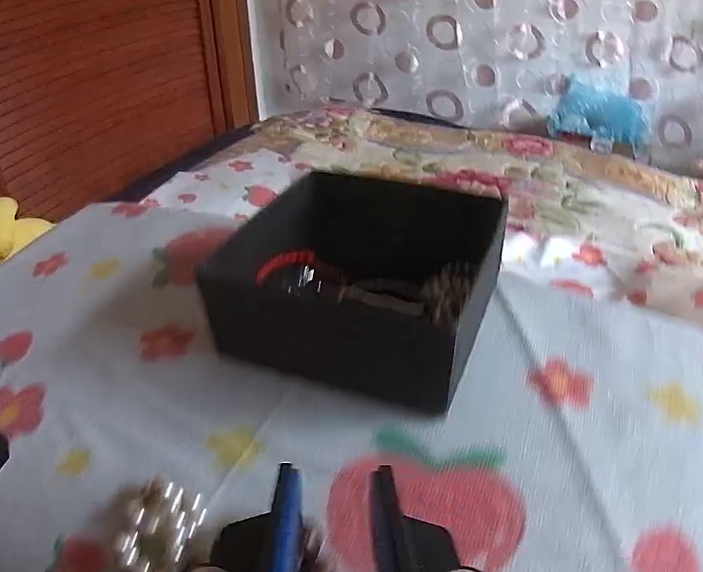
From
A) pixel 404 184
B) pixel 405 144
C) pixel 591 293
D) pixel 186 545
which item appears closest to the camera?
pixel 186 545

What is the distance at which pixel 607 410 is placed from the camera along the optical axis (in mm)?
224

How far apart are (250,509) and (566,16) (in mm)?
2018

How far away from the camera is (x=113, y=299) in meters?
0.322

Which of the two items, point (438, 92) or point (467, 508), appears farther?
point (438, 92)

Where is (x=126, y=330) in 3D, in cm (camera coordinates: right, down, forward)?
(-13.7, 2.5, 29.2)

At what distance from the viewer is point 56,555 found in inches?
6.61

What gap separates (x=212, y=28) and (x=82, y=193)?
1.903 ft

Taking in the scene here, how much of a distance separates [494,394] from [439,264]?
4.04 inches

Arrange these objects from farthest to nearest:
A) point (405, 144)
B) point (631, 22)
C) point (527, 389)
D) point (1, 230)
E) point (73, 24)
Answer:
point (631, 22)
point (405, 144)
point (73, 24)
point (1, 230)
point (527, 389)

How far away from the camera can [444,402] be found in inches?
8.54

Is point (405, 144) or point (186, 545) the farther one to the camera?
point (405, 144)

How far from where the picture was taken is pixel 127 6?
0.953 metres

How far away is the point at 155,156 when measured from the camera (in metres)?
1.163

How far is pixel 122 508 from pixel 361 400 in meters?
0.121

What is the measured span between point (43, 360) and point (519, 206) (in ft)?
3.122

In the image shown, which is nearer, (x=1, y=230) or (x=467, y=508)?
(x=467, y=508)

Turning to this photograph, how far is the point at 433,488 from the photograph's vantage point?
0.196 meters

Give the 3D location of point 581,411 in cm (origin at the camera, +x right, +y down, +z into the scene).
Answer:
(11.2, 5.7, 22.4)

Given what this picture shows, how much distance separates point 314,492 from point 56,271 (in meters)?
0.293

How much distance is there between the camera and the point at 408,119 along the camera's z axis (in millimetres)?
1421

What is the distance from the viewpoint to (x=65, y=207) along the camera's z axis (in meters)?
0.940

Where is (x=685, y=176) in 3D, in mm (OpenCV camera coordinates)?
(1296, -472, 1664)
